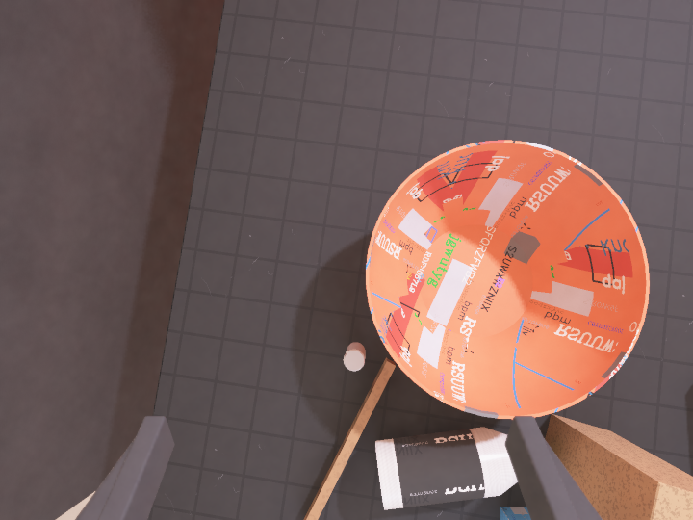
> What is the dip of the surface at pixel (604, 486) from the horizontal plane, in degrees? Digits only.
90
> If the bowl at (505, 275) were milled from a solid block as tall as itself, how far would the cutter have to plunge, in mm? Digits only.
84
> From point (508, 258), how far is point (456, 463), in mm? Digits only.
177
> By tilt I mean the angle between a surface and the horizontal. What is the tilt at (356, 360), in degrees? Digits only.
0
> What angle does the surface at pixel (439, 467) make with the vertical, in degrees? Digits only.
70
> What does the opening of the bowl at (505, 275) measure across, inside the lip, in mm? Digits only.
190
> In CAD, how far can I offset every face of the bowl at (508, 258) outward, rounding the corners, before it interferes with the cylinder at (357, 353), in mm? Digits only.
26
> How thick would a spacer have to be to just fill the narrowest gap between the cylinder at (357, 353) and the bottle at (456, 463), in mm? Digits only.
65
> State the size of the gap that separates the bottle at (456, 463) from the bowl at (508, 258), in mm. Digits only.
41
